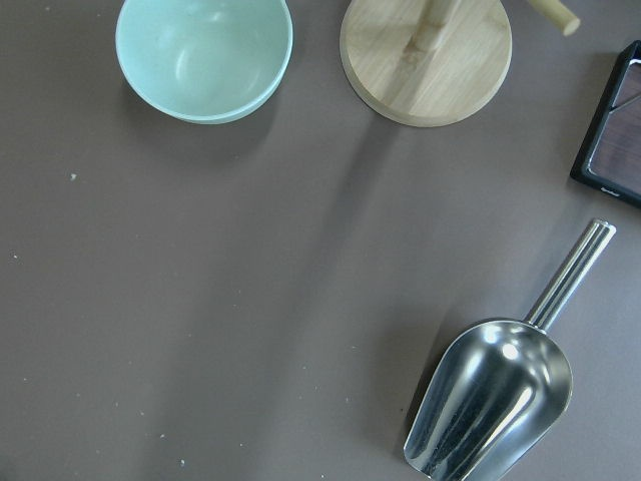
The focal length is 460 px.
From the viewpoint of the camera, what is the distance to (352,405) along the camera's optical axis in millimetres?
379

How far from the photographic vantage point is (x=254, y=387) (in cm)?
38.0

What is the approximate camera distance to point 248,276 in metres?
0.389

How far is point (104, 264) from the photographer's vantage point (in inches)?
15.34

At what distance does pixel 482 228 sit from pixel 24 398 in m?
0.405

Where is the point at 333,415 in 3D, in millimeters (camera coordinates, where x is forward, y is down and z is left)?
(378, 144, -9)

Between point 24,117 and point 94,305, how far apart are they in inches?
6.92

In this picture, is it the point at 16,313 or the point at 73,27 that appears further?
the point at 73,27

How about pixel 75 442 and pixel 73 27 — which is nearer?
pixel 75 442

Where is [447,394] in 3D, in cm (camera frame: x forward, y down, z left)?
(35.8, 12.0, -9.7)

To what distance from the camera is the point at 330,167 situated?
399mm

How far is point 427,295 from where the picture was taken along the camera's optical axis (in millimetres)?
389

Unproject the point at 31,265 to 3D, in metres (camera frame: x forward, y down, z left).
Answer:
(0.389, 0.022, 0.244)

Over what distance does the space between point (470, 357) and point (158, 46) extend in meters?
0.353

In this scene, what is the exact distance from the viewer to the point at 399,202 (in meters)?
0.396

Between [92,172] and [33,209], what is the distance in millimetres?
59

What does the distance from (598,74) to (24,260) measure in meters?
0.522

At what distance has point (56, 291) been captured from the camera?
0.387m

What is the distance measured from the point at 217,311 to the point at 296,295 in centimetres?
6.7

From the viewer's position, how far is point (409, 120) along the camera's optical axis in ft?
1.310
